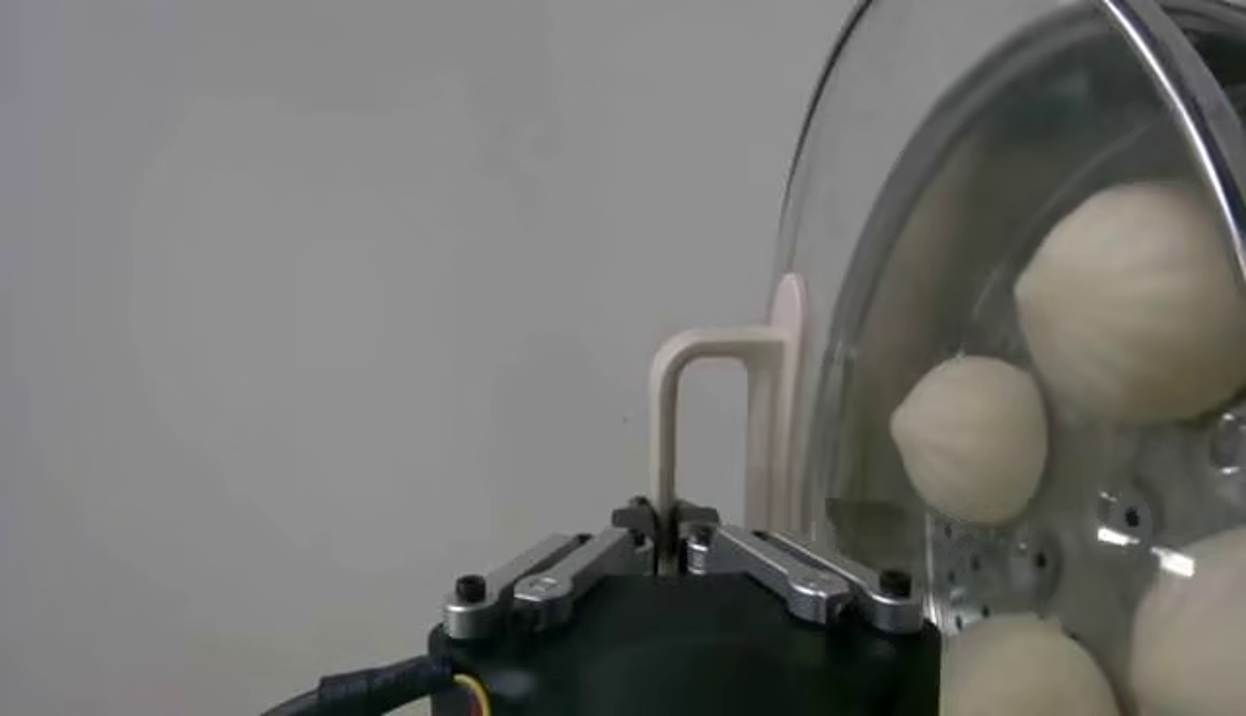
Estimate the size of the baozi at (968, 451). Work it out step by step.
Real size ~ 7.4 cm
Opposite edges: (968, 357), (968, 520)
Size in pixels = 520 - 357 = 163 px
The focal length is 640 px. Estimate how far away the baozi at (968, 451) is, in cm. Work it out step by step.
Distance = focal length * real size / size in pixels = 640 * 7.4 / 163 = 29.1 cm
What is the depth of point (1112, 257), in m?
0.198
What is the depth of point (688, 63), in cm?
52.1
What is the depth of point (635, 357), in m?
0.554
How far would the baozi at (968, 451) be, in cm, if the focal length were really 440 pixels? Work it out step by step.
Distance = focal length * real size / size in pixels = 440 * 7.4 / 163 = 20.0 cm
